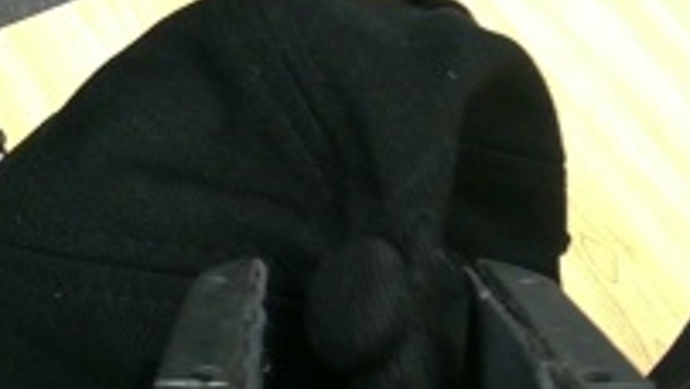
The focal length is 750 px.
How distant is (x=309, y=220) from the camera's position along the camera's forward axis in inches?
5.02

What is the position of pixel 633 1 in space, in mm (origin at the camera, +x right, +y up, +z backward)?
(190, 126, -516)

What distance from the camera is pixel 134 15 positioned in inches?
18.31

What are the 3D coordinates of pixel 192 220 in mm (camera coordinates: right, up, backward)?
(-27, -5, -132)

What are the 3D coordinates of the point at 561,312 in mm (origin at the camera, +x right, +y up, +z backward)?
(25, -14, -86)

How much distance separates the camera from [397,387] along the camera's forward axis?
0.095m

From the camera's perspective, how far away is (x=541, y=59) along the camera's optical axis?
48.5 centimetres

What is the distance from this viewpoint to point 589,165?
453 millimetres

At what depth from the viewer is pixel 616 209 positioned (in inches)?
17.37

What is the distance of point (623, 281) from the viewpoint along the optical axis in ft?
1.378

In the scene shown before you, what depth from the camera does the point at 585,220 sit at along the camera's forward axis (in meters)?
0.435

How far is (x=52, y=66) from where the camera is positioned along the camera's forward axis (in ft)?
1.445
